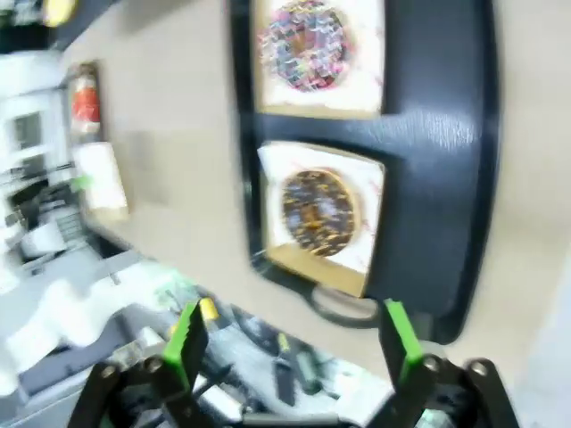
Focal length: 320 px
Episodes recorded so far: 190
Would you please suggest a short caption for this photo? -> Two boxed donuts on a black tray
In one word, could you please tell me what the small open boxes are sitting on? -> Tray
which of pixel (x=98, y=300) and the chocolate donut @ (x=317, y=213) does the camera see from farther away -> pixel (x=98, y=300)
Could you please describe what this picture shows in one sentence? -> A gripper with green-marked fingers is near a black tray holding two sprinkled donuts in open boxes, with a blurry, cluttered room in the background.
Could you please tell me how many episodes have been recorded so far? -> So far, 190 episodes have been recorded.
